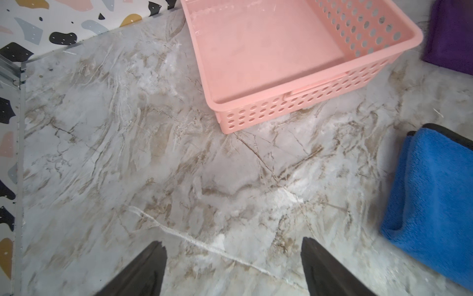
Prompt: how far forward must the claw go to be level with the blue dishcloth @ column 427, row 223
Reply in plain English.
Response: Something like 63mm.

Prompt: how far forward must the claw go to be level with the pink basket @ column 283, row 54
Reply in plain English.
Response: Something like 270mm.

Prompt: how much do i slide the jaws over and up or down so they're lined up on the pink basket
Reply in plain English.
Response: About 87mm right and 101mm up.

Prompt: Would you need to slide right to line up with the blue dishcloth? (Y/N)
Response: Y

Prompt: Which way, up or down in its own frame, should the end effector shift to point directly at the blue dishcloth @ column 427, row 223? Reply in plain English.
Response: You'd move down.

